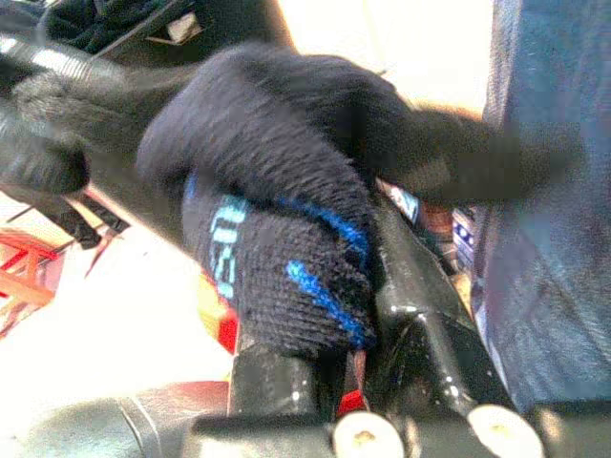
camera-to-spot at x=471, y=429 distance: 6 centimetres
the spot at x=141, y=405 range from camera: 27 centimetres
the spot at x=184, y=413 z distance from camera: 27 centimetres
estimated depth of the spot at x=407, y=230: 8 centimetres
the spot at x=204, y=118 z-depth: 6 centimetres
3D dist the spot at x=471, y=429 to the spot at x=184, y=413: 26 centimetres
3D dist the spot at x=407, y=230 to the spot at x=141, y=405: 27 centimetres
